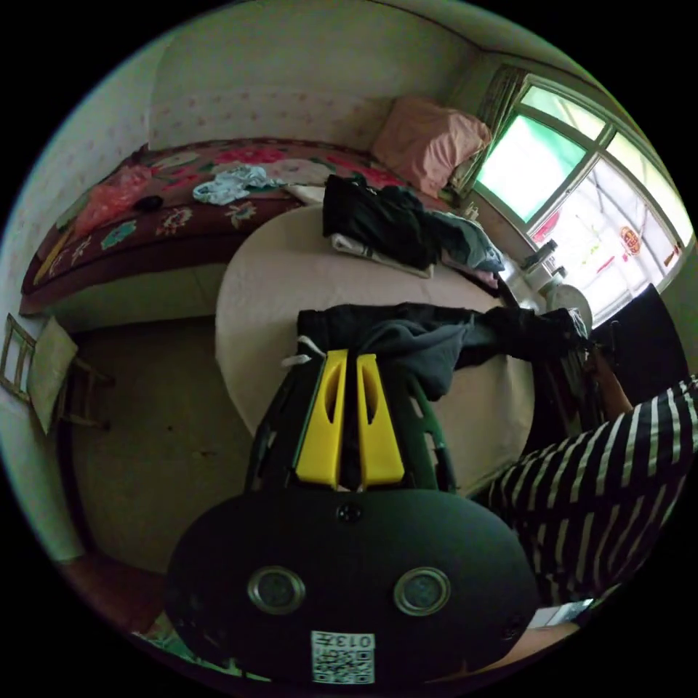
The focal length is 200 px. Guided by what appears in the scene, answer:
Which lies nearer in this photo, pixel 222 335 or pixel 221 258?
pixel 222 335

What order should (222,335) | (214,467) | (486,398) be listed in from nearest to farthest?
(222,335) → (486,398) → (214,467)

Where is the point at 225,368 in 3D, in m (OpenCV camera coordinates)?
(-0.249, 0.025, 0.357)

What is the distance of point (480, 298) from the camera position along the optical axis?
0.796m

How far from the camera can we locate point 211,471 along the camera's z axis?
884mm

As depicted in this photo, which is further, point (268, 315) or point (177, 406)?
point (177, 406)

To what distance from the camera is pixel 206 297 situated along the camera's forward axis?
882mm

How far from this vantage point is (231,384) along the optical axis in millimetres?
349

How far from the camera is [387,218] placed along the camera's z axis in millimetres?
579

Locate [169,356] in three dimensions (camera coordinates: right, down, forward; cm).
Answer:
(-118.8, 0.8, 101.8)

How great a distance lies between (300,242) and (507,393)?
0.864 m

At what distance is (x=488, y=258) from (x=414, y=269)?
0.361 metres

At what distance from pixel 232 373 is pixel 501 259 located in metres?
1.147

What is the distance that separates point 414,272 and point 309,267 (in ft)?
1.224

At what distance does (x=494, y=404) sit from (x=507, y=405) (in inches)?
3.44

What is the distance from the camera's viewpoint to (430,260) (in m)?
0.654

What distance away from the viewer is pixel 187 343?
1.086 m

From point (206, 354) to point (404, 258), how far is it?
1243 millimetres

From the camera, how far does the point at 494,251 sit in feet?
2.211

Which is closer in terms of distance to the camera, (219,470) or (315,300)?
(315,300)

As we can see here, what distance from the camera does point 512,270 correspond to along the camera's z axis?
104.6cm

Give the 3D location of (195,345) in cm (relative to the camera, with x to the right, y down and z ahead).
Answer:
(-101.7, -6.3, 109.9)

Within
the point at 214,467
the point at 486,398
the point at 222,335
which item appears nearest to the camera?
the point at 222,335
